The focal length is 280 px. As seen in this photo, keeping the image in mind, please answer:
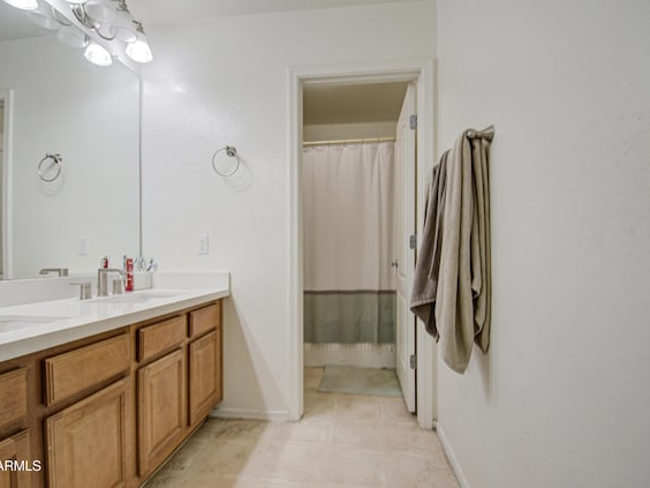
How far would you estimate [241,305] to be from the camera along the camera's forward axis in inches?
69.8

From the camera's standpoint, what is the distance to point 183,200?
1.83m

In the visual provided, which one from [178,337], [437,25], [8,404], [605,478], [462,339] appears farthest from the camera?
[437,25]

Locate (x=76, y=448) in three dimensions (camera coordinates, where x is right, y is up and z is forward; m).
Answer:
(-0.76, -0.63, 0.86)

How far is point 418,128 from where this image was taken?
170cm

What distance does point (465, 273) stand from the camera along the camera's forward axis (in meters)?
0.94

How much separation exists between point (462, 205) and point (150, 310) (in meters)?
1.29

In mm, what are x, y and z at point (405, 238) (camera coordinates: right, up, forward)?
(533, 39, 1832)

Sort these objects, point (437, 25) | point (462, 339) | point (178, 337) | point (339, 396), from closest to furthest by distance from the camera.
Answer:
point (462, 339) → point (178, 337) → point (437, 25) → point (339, 396)

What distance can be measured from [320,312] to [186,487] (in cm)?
158

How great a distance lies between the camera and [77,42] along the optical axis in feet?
4.96

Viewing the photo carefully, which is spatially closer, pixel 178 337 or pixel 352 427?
pixel 178 337

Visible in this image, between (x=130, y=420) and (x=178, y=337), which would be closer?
(x=130, y=420)

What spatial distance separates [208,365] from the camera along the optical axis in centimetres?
161

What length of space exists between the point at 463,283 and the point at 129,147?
2085mm

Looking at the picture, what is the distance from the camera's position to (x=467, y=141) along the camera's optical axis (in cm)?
99

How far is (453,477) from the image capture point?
50.4 inches

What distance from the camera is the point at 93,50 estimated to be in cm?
159

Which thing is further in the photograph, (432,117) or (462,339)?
(432,117)

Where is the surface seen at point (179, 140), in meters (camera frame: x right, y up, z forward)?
(-0.96, 0.69, 1.84)

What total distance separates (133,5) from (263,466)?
107 inches

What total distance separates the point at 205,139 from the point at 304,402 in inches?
75.4

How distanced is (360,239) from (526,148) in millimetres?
1866
